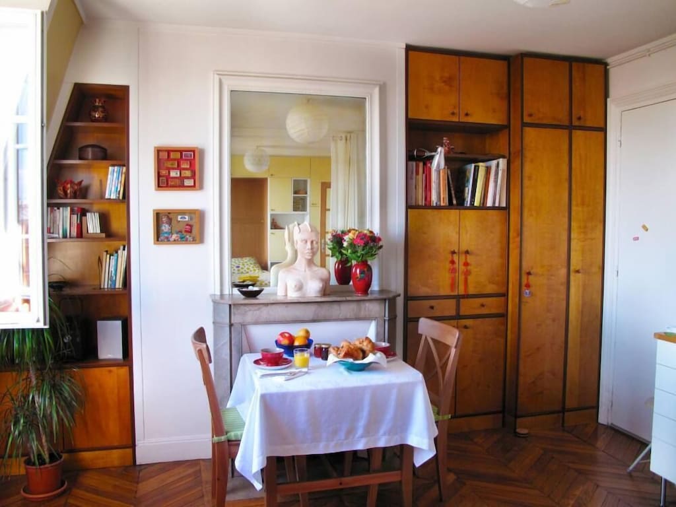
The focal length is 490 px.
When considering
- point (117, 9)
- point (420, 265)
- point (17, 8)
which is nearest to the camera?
point (17, 8)

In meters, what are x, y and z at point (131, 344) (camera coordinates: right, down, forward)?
(-1.24, 0.55, 2.92)

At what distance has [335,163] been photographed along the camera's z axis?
3.17m

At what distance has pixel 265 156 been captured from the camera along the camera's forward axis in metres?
3.06

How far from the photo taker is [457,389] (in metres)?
3.39

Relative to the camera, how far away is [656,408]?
255cm

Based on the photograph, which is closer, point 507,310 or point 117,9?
point 117,9

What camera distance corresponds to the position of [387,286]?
3.25m

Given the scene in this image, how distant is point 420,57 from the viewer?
10.7 ft

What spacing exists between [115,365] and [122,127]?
4.70 ft

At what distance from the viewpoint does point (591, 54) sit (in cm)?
339

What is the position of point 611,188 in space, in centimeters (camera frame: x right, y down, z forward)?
(194, -46, 347)

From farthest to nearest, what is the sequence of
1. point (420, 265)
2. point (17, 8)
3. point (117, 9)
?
point (420, 265) > point (117, 9) > point (17, 8)

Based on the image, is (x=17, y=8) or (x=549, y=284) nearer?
(x=17, y=8)

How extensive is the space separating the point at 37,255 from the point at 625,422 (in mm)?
3764

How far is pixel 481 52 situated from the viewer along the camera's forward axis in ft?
11.0

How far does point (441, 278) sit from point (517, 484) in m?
1.30

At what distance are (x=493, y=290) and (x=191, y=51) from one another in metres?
2.52

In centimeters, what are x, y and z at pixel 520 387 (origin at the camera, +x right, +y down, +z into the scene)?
(127, 93, 342)

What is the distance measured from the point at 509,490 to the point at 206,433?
180 centimetres

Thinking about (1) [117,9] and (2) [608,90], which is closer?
(1) [117,9]

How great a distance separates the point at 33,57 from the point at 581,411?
3.99 meters

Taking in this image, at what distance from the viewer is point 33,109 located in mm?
2258
